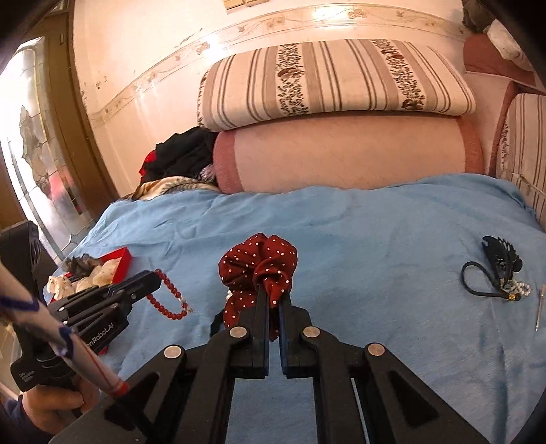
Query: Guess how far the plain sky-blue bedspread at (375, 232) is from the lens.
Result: 11.8 inches
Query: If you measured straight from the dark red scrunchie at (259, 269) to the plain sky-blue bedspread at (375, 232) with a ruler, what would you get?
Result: 9.7 inches
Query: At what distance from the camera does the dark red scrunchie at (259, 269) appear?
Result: 5.0 inches
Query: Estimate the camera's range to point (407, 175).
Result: 16.1 inches
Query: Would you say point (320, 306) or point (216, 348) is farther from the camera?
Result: point (320, 306)
